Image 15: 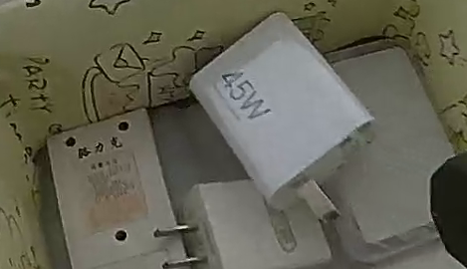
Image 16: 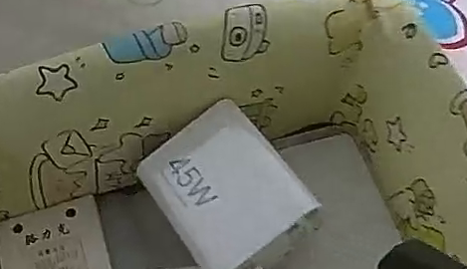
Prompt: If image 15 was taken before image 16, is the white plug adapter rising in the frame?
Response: No

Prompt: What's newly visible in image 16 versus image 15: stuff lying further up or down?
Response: Up

